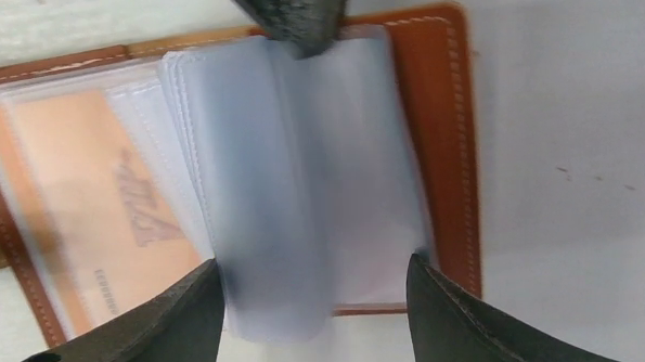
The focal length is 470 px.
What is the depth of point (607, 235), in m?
0.187
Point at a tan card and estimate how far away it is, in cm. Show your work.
Location: (116, 251)
Opposite edges: (23, 224), (147, 169)
Size in pixels = √((147 - 23)² + (224 - 169)²) = 136 px
True size ≈ 4.7 cm
Depth = focal length · true size / size in pixels = 470 · 4.7 / 136 = 16.2 cm
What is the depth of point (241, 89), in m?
0.130
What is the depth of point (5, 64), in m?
0.140
